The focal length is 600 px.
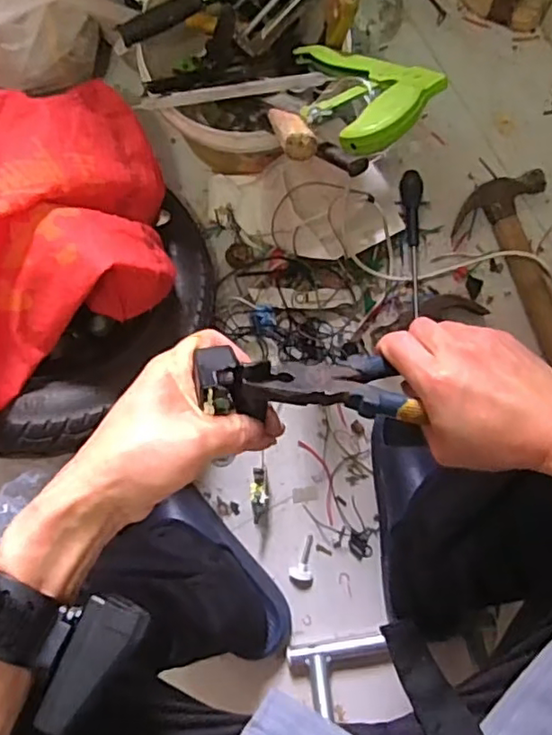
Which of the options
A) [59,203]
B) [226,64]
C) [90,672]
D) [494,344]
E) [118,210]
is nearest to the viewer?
[90,672]

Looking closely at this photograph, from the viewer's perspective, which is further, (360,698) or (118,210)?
(360,698)

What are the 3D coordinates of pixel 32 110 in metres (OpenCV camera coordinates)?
(-0.234, -0.248, 0.576)

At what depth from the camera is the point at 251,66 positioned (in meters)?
0.71

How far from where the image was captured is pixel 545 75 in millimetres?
774

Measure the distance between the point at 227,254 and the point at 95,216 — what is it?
0.23m

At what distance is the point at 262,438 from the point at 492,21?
0.70 metres

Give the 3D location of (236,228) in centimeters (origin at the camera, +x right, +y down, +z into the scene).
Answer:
(-5.0, -18.0, 76.9)

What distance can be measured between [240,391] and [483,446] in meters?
0.16

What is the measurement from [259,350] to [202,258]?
13.4 cm

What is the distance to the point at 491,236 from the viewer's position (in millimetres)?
760

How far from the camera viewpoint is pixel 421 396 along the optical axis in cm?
38.6

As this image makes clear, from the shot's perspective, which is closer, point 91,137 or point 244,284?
point 91,137

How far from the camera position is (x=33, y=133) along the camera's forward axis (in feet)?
1.84

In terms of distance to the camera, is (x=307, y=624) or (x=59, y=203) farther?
(x=307, y=624)

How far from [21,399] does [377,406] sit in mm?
359

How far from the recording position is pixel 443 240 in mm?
765

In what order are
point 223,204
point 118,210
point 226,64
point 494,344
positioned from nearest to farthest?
point 494,344
point 118,210
point 226,64
point 223,204

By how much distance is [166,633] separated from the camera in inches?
22.05

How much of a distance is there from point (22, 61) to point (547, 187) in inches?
25.58

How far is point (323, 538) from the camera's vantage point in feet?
2.47

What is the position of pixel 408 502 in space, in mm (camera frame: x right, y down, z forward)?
(149, 151, 669)

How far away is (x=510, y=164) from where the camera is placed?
2.519 feet
